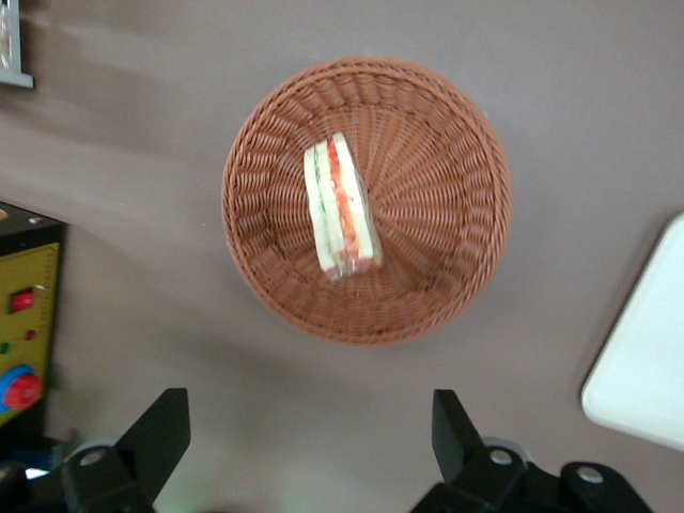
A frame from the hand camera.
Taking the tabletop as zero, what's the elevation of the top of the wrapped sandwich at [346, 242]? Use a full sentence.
Measured up from the tabletop, the highest point of the wrapped sandwich at [346, 242] is at 12.9 centimetres.
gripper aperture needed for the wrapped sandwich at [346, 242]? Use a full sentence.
The wrapped sandwich at [346, 242] measures 5.6 centimetres across.
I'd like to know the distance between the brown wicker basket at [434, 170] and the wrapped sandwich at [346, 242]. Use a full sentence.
The brown wicker basket at [434, 170] and the wrapped sandwich at [346, 242] are 14.8 centimetres apart.
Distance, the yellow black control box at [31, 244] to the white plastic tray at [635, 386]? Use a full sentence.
In the real scene, the yellow black control box at [31, 244] and the white plastic tray at [635, 386] are separated by 72.6 centimetres, point to point.
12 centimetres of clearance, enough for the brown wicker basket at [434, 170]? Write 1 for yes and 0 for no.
0
